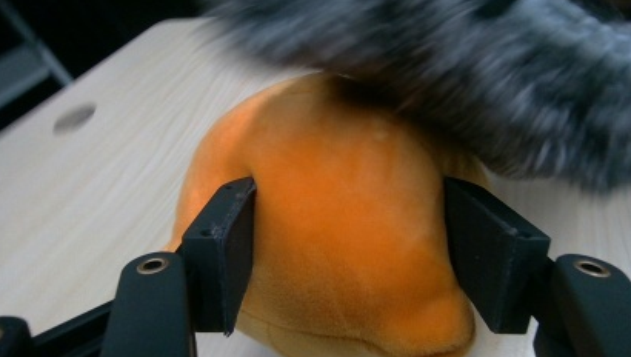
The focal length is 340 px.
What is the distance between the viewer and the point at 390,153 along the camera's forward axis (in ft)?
0.285

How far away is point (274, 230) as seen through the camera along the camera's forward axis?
90 millimetres

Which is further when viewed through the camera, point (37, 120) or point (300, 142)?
point (37, 120)

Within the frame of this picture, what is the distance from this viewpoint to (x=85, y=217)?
27.4 cm

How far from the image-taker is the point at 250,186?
0.306 ft

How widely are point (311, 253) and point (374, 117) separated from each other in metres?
0.040

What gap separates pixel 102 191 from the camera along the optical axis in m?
0.293

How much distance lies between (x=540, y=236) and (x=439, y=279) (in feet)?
0.085

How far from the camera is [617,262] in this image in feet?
0.549

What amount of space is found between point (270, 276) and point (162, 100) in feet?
1.142

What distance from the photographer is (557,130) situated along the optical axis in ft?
0.238

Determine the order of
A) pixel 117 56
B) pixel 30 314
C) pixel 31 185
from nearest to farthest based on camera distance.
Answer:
1. pixel 30 314
2. pixel 31 185
3. pixel 117 56

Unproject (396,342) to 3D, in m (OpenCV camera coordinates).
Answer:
(0.021, 0.042, 0.085)

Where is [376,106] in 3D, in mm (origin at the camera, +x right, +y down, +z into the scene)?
(17, -20, 92)

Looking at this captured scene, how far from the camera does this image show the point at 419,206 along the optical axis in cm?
8.6

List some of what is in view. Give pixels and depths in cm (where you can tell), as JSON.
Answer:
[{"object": "orange plush", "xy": [339, 225], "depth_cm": 8.4}, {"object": "sock", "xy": [485, 70]}]

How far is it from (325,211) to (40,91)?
7.437ft

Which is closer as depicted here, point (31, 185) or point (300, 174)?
point (300, 174)
